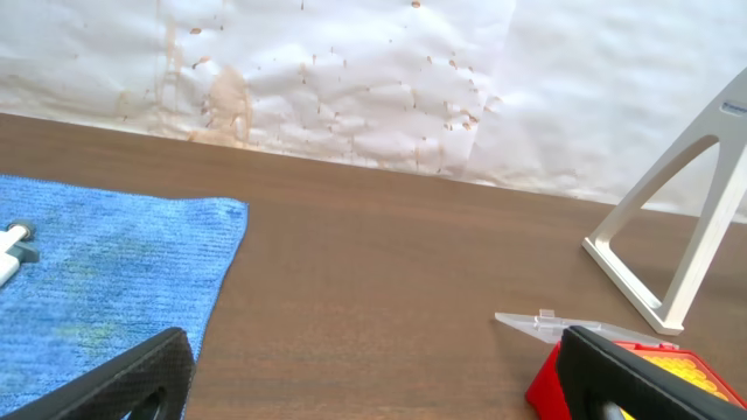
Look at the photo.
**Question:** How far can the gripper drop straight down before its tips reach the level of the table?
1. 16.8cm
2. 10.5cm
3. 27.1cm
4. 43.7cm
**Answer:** 1

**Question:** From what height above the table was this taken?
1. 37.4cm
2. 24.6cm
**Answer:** 2

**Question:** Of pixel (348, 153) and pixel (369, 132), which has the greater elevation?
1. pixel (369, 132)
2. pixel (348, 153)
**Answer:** 1

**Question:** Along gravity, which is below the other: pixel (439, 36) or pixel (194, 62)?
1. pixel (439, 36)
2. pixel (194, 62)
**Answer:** 2

